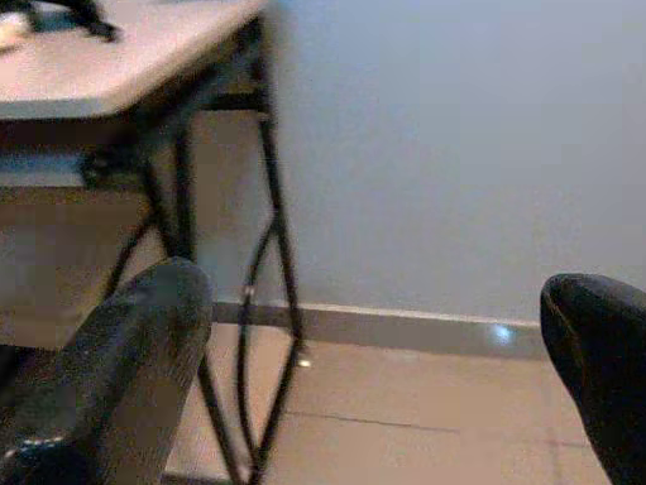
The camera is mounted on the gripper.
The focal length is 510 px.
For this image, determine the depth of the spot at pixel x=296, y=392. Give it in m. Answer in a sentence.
The camera is separated from the spot at pixel x=296, y=392 by 0.986 m.
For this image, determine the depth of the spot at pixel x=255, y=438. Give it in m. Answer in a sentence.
The camera is separated from the spot at pixel x=255, y=438 by 0.893 m.
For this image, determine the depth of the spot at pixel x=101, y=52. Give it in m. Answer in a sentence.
The camera is separated from the spot at pixel x=101, y=52 by 0.434 m.
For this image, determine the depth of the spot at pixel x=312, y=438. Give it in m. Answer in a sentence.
The camera is separated from the spot at pixel x=312, y=438 by 0.917 m.
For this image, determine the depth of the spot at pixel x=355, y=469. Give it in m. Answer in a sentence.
The camera is separated from the spot at pixel x=355, y=469 by 0.869 m.
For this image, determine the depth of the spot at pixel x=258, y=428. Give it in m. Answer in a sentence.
The camera is separated from the spot at pixel x=258, y=428 by 0.910 m.
